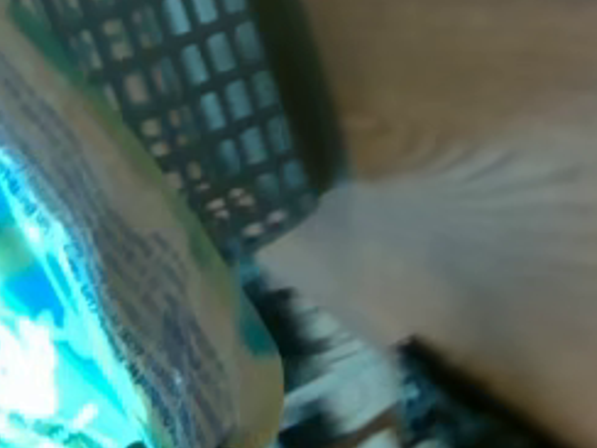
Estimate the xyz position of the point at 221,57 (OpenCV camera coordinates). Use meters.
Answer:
(-0.055, -0.118, 0.556)

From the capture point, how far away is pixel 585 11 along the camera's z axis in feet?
1.141

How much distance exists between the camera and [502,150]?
0.444 m

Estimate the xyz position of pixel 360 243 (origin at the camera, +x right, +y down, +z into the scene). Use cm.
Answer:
(5.0, 1.6, 68.8)

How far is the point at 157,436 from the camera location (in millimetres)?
87

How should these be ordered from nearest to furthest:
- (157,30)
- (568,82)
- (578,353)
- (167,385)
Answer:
(167,385), (568,82), (578,353), (157,30)

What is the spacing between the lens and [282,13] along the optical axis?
57.6 centimetres

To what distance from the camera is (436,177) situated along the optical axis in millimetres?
521

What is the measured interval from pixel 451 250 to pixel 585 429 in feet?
0.438

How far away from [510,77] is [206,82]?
0.223 m

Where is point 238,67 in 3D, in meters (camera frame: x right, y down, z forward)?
(-0.044, -0.112, 0.565)

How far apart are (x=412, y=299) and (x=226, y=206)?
168mm

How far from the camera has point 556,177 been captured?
0.414 metres

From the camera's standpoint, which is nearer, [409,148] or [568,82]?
[568,82]

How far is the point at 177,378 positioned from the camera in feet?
0.301

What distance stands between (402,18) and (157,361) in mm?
413

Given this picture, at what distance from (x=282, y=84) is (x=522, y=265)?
218mm

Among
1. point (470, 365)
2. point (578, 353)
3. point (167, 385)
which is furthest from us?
point (470, 365)

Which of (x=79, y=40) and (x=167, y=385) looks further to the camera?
(x=79, y=40)

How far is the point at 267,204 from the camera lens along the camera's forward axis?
605mm

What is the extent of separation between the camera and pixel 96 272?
92 millimetres

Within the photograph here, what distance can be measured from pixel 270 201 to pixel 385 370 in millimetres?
229
